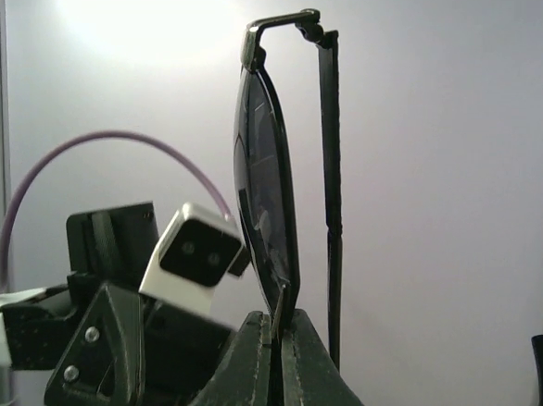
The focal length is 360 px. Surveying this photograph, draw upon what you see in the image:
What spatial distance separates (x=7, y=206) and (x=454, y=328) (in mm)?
826

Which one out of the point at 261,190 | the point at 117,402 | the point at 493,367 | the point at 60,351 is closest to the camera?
the point at 261,190

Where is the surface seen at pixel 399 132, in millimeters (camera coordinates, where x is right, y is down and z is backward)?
(219, -120, -618)

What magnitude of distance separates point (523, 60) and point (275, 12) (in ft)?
1.389

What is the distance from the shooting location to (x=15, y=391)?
26.02 inches

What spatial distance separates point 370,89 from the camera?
60.6 cm

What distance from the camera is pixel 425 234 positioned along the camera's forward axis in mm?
646

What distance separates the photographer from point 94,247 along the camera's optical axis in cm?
28.0

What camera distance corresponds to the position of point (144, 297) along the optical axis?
225mm

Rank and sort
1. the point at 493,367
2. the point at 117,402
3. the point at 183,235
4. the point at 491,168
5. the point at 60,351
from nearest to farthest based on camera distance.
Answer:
the point at 117,402 → the point at 183,235 → the point at 60,351 → the point at 491,168 → the point at 493,367

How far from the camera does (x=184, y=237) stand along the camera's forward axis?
0.718 ft

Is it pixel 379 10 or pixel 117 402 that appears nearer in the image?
pixel 117 402

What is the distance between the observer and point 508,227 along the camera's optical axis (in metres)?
0.648

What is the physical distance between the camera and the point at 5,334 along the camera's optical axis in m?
0.299

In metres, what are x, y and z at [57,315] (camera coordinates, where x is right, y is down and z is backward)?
(-0.174, 0.092, -0.293)

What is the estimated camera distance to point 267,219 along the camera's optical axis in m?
0.089

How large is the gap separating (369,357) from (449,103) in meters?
0.480

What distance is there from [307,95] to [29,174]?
0.485 meters

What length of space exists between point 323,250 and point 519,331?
0.416 metres

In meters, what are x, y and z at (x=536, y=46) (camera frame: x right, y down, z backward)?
(0.444, -0.263, -0.601)

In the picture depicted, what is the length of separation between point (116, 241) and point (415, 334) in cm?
59.5

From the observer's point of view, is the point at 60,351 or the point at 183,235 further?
the point at 60,351
